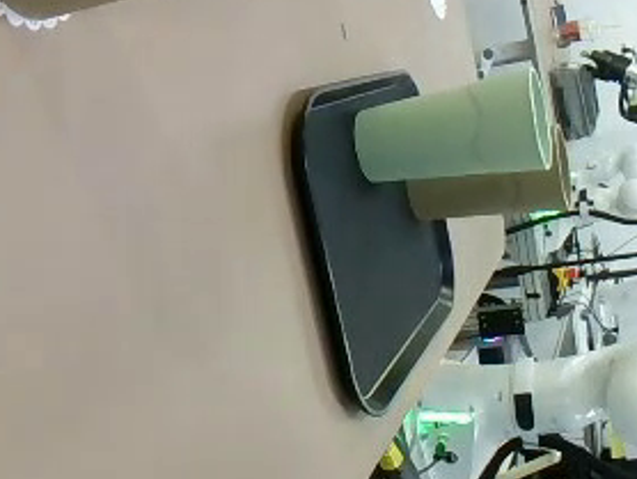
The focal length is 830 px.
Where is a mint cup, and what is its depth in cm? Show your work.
Location: (489, 124)
Endpoints: (448, 89), (458, 176)
Size in pixels = sqrt((458 - 448)^2 + (176 - 89)^2) = 88 px
True size ≈ 7.2 cm
Depth = focal length * true size / size in pixels = 830 * 7.2 / 88 = 67.9 cm
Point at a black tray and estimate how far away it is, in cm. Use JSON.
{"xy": [386, 267], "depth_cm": 73.6}
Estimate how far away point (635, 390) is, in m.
1.066
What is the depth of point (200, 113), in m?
0.480
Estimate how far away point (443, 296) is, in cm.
88.6
